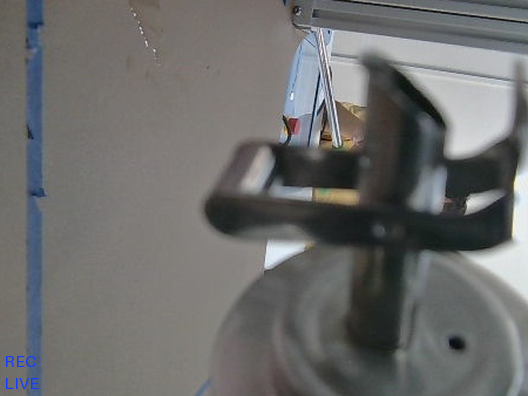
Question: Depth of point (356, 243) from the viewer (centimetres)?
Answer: 13.5

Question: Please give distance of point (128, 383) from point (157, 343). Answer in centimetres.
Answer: 4.2

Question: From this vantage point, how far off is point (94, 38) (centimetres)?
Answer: 28.7

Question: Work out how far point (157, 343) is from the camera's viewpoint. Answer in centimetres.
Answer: 44.0

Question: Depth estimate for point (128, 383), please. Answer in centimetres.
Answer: 40.6

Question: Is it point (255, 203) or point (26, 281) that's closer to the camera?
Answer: point (255, 203)

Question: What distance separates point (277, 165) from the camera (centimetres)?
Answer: 15.9

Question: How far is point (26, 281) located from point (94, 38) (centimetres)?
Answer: 12.8

